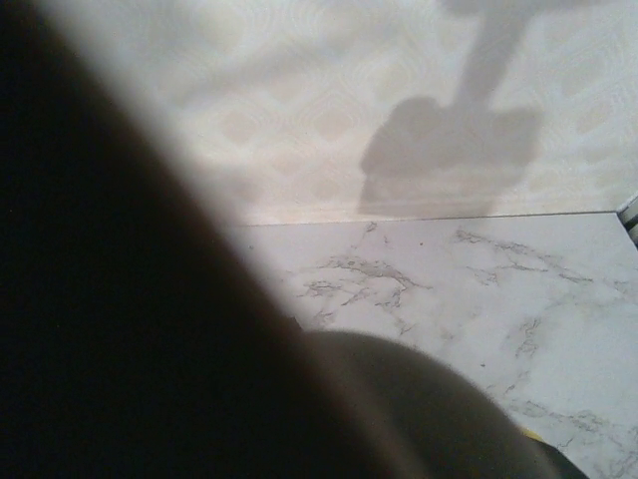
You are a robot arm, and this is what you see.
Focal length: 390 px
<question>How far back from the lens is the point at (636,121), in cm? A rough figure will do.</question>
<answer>28</answer>
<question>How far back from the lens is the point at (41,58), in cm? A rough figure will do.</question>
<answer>21</answer>
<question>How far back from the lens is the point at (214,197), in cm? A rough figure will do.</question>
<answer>33</answer>
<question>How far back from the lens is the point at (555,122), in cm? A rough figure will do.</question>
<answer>28</answer>
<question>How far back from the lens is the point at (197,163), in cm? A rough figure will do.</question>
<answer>29</answer>
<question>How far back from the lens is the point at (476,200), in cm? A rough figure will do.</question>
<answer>36</answer>
